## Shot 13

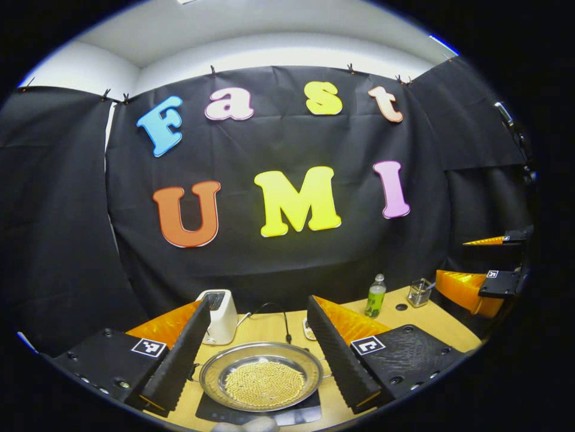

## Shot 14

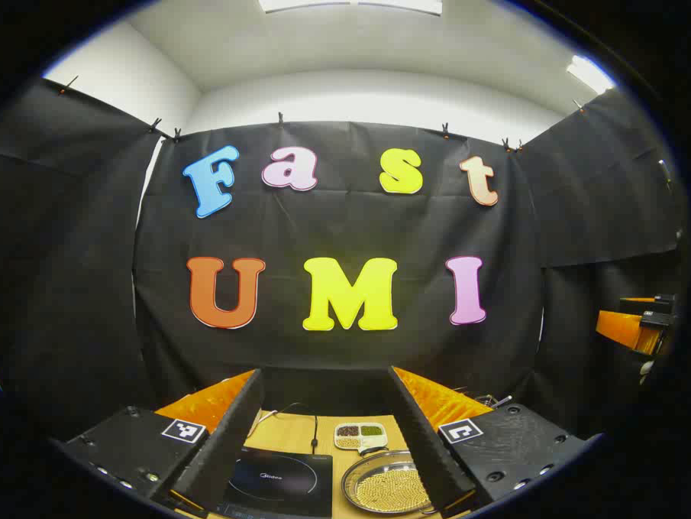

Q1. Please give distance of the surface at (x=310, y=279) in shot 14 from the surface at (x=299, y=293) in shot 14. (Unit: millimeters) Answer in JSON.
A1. {"result_mm": 64}

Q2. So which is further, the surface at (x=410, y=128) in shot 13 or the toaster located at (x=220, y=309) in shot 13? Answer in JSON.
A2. {"result": "surface at (x=410, y=128) in shot 13"}

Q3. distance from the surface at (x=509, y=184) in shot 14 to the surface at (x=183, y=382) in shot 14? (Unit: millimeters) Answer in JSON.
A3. {"result_mm": 1729}

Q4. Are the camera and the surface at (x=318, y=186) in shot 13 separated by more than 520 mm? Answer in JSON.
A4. {"result": true}

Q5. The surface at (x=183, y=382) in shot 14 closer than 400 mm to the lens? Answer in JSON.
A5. {"result": false}

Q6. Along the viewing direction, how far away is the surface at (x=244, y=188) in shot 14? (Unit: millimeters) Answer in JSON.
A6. {"result_mm": 822}

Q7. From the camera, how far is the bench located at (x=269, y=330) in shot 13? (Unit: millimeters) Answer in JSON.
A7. {"result_mm": 564}

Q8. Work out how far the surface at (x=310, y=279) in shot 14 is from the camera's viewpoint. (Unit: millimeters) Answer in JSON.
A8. {"result_mm": 810}

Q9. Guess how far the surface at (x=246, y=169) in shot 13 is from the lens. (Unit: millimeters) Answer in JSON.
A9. {"result_mm": 713}

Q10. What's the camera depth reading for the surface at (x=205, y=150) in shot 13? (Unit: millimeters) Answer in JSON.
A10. {"result_mm": 681}

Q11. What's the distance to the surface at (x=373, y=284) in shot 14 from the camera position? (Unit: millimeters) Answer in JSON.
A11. {"result_mm": 832}

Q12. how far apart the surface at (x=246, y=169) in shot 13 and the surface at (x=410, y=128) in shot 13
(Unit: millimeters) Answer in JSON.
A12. {"result_mm": 902}

